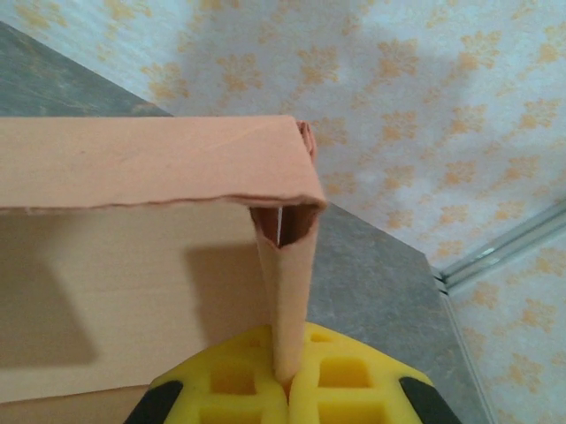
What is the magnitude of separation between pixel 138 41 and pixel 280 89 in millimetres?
172

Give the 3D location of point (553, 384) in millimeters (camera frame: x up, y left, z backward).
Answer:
(-261, -396, -510)

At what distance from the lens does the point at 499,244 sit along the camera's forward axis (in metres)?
0.641

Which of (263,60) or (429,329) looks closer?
(263,60)

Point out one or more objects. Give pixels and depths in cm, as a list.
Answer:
- paper box [133,159]: 6.1 cm

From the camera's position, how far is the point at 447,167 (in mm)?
529

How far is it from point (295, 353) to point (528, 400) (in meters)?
0.650

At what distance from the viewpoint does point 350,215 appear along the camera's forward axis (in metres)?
0.583

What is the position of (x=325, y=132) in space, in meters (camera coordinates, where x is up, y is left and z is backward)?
(0.106, -0.055, -0.481)

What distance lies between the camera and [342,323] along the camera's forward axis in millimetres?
407

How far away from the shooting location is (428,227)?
0.622 metres

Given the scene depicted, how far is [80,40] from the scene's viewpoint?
38.7 cm

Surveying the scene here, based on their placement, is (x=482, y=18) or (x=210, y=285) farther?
(x=482, y=18)

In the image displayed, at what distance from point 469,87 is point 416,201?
19.9 centimetres

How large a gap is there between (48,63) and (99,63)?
0.052 metres

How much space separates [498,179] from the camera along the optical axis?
0.548 metres

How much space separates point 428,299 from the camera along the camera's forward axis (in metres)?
0.570

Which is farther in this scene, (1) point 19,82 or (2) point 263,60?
(2) point 263,60
